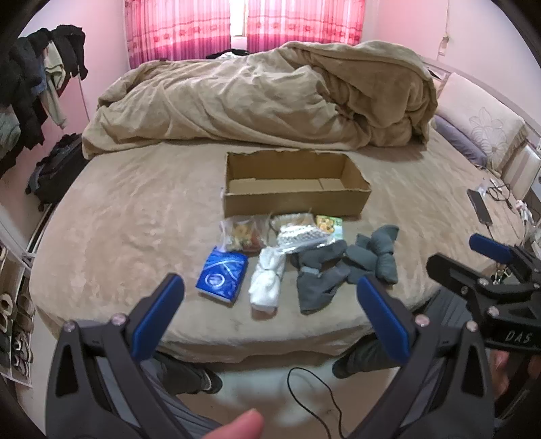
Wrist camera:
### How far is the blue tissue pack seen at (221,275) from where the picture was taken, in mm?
276 millimetres

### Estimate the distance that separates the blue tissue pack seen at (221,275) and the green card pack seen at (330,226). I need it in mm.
188 millimetres

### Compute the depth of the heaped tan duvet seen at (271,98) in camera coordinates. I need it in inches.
19 inches

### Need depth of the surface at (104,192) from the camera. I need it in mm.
399 millimetres

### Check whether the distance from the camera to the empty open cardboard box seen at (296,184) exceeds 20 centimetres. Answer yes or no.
yes

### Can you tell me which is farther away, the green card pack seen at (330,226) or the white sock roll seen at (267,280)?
the green card pack

